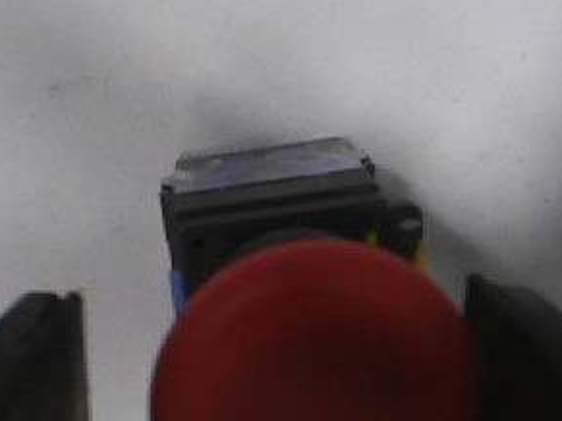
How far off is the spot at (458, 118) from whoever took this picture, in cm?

18.4 cm.

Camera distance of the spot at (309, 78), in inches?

7.0 in.

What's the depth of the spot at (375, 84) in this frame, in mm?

180 mm.

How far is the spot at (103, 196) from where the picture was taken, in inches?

7.0 in.

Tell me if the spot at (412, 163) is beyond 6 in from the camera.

Yes.

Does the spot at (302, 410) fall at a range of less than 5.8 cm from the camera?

No.

